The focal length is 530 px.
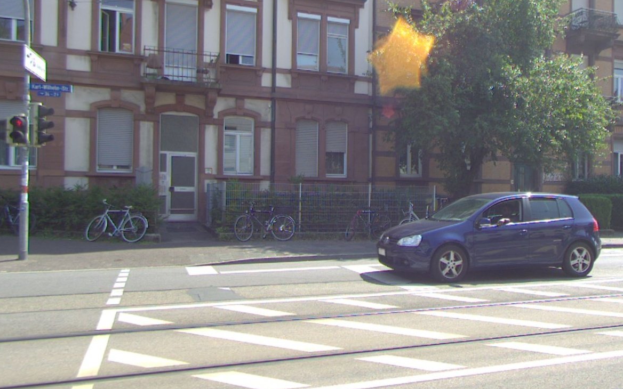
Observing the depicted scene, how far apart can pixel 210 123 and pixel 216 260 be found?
8259mm

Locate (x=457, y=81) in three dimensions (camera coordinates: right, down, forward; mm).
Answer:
(4606, -3417, 16273)

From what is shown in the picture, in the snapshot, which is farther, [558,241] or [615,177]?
[615,177]

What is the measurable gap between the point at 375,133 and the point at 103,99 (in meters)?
9.71

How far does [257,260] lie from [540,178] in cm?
1641

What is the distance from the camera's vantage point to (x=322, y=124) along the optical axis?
768 inches

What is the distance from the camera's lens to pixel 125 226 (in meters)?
13.9

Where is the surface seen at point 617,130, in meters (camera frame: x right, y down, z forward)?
(14.55, -2.92, 24.14)

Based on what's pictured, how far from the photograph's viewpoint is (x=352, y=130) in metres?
19.9

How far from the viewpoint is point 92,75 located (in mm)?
17172

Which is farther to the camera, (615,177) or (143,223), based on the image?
(615,177)

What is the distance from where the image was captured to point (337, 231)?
48.7 feet

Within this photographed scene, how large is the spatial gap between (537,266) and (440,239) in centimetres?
260

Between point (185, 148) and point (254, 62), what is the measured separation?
12.5ft

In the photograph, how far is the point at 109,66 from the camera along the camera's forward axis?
1740cm

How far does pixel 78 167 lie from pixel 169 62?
446 cm

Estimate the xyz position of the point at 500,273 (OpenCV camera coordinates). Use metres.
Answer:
(3.39, 1.35, 9.26)

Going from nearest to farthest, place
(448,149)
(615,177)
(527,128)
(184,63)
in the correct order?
1. (527,128)
2. (448,149)
3. (184,63)
4. (615,177)

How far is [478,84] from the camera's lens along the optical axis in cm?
1459

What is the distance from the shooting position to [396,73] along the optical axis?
49.4ft

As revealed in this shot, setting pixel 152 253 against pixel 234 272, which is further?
pixel 152 253

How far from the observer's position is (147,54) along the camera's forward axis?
55.3 ft

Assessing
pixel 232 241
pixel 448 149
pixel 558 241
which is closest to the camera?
pixel 558 241
